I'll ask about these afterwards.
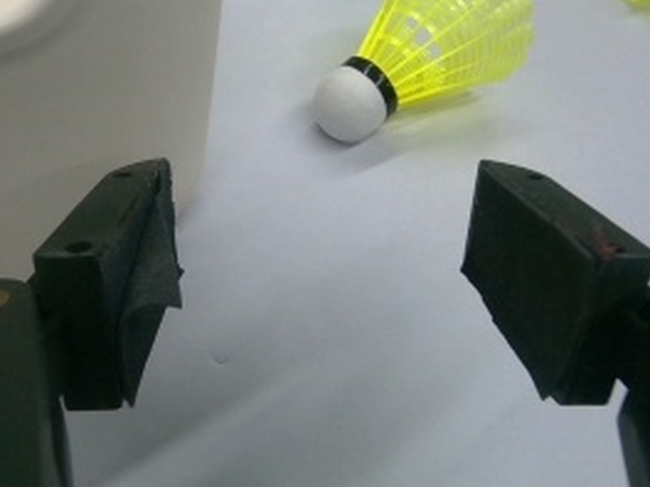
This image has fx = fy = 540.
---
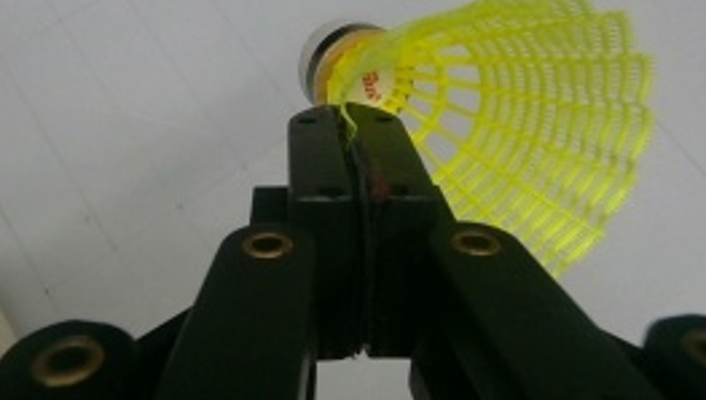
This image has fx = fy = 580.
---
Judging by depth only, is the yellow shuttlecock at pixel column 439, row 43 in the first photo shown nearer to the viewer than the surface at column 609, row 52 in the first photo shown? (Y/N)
Y

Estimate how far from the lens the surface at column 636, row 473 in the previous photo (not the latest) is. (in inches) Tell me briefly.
Roughly 2.9 inches.

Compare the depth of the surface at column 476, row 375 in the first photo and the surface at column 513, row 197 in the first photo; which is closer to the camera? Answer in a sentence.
The surface at column 513, row 197 in the first photo is closer to the camera.

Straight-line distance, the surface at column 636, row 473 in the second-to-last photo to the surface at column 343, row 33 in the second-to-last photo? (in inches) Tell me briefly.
Close to 8.6 inches.

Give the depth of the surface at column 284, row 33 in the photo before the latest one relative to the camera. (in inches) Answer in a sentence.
The depth is 9.3 inches.

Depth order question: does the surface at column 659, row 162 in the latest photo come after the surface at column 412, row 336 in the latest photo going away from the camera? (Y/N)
Y

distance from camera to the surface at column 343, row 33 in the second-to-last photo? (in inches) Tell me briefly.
Close to 9.7 inches.

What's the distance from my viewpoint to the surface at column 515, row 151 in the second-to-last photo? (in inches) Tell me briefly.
Depth: 8.8 inches.

